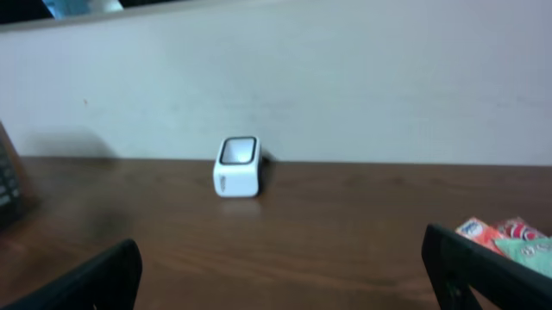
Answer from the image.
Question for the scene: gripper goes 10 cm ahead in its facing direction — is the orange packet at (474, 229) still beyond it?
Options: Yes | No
Yes
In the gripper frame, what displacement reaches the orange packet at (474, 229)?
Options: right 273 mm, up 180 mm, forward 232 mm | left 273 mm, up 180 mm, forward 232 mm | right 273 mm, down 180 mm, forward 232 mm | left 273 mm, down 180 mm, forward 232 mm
right 273 mm, down 180 mm, forward 232 mm
